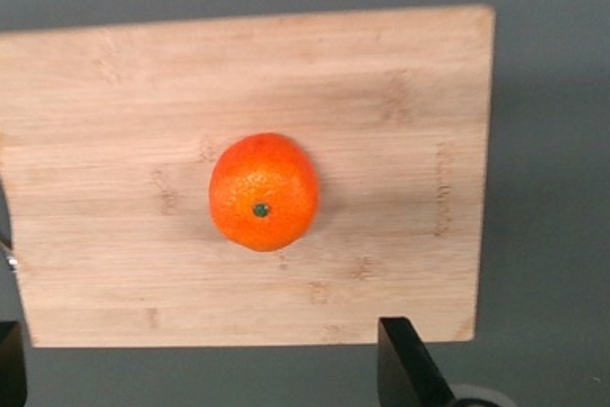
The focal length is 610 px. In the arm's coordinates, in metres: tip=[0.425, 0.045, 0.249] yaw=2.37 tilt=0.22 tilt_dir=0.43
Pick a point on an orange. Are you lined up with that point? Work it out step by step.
Orange: pixel (261, 185)
Spot straight below the gripper: (253, 117)
Gap right in the image ≈ 0.007 m
Gap up in the image ≈ -0.025 m
Image right, in the arm's axes = (cos(yaw), sin(yaw)) = (cos(2.37), sin(2.37)) = (-0.717, 0.697)
Image up, in the arm's axes = (-sin(yaw), cos(yaw)) = (-0.697, -0.717)
Move = gap right × image right + gap up × image up = 0.007 × (-0.717, 0.697) + (-0.025) × (-0.697, -0.717) = (0.012, 0.023) m
Target = tip + move = (0.425, 0.045) + (0.012, 0.023) = (0.437, 0.068) m
Length of the move = √(0.012² + 0.023²) = 0.026 m
Lined up (within 0.02 m)? 0.026 ≥ 0.02, so no
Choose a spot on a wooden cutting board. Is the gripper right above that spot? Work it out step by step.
Wooden cutting board: pixel (108, 121)
Spot straight below the gripper: (253, 117)
Gap right in the image ≈ -0.096 m
Gap up in the image ≈ -0.003 m
Image right, in the arm's axes = (cos(yaw), sin(yaw)) = (cos(2.37), sin(2.37)) = (-0.717, 0.697)
Image up, in the arm's axes = (-sin(yaw), cos(yaw)) = (-0.697, -0.717)
Move = gap right × image right + gap up × image up = -0.096 × (-0.717, 0.697) + (-0.003) × (-0.697, -0.717) = (0.071, -0.065) m
Target = tip + move = (0.425, 0.045) + (0.071, -0.065) = (0.496, -0.020) m
Length of the move = √(0.071² + (-0.065)²) = 0.096 m
Lined up (within 0.02 m)? 0.096 ≥ 0.02, so no
